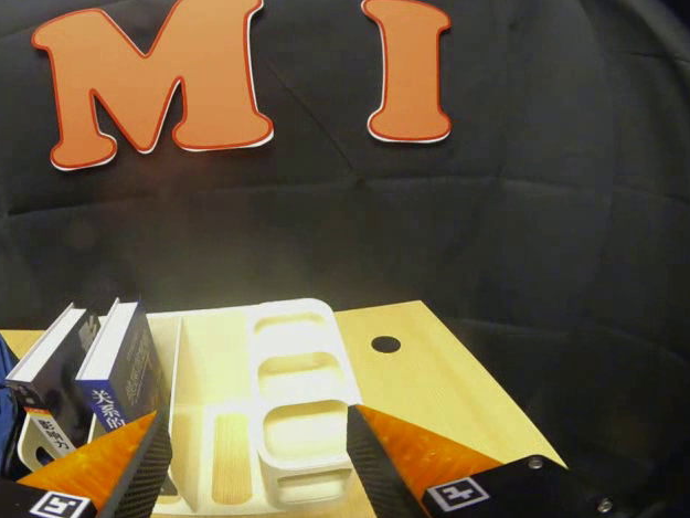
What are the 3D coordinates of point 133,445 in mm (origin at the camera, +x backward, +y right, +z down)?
(-96, -72, 80)

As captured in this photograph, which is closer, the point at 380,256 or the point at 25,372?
the point at 25,372

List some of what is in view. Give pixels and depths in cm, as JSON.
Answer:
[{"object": "bookshelf", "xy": [297, 399], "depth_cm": 32.3}, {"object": "books", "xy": [120, 360], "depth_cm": 25.0}]

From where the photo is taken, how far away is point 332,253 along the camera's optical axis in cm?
65.5

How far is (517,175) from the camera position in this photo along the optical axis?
66.8 cm

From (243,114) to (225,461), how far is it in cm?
56.1

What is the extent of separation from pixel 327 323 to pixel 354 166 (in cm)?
30.7

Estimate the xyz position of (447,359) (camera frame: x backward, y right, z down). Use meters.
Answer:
(-0.598, 0.193, 0.197)

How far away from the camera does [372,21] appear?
44.2 centimetres

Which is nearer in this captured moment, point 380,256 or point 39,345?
point 39,345

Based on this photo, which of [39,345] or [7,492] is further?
[39,345]

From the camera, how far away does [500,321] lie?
2.615 feet

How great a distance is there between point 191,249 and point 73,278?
10.24 inches

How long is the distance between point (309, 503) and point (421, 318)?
472 millimetres

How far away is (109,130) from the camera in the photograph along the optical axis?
0.414m

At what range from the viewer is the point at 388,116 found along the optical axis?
21.18 inches

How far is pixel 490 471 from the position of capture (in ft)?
0.269

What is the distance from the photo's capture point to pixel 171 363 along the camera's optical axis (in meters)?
0.408
